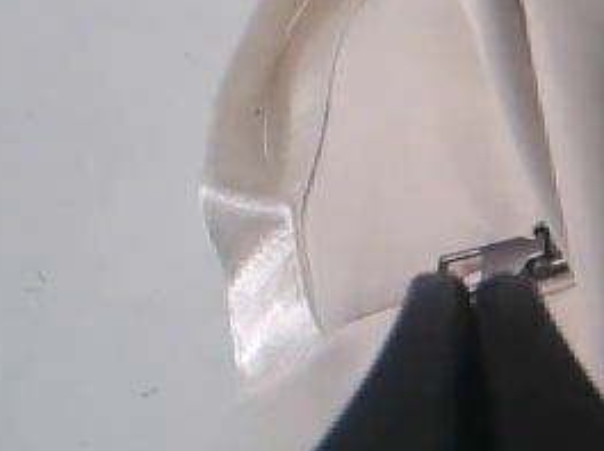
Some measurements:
est. distance the surface at <466, 260> to the surface at <352, 260>:
0.03 meters
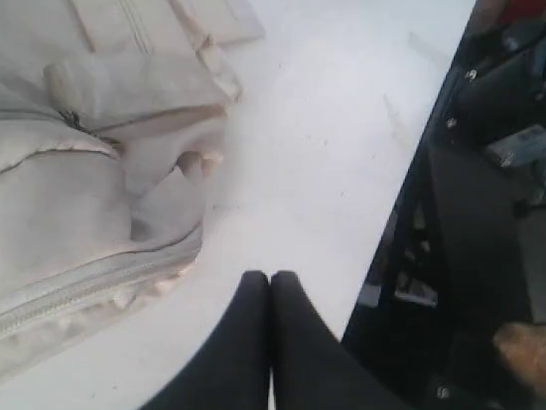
est. distance the surface at <120, 233> to the surface at <386, 38>:
0.39 meters
